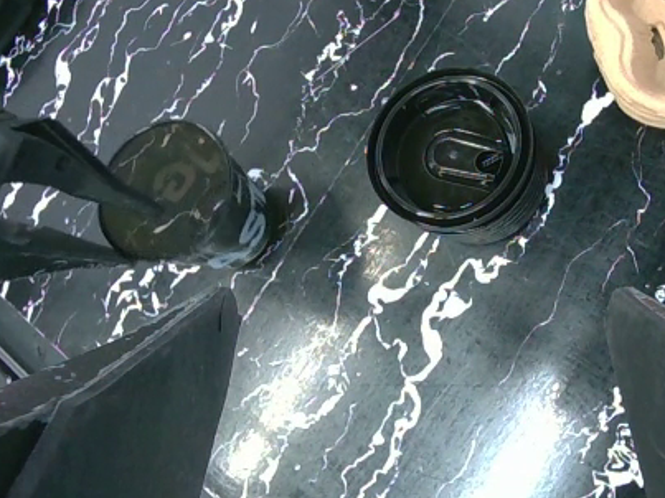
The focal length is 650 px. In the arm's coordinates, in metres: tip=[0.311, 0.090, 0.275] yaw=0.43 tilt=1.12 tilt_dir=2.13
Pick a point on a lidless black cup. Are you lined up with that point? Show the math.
Lidless black cup: at (456, 164)
Going straight down, the gripper lands at: (530, 345)
Gap right in the picture ≈ -0.029 m
Gap up in the picture ≈ 0.095 m
Picture right, in the arm's axes = (cos(yaw), sin(yaw)) = (cos(0.43), sin(0.43)) = (0.909, 0.417)
Picture up, in the arm's axes = (-sin(yaw), cos(yaw)) = (-0.417, 0.909)
Move = gap right · picture right + gap up · picture up = -0.029 · (0.909, 0.417) + 0.095 · (-0.417, 0.909) = (-0.066, 0.074) m
Target = tip + move = (0.311, 0.090) + (-0.066, 0.074) = (0.245, 0.164) m
Distance to move = √((-0.066)² + 0.074²) = 0.099 m
Lined up (within 0.02 m)? 0.099 ≥ 0.02, so no
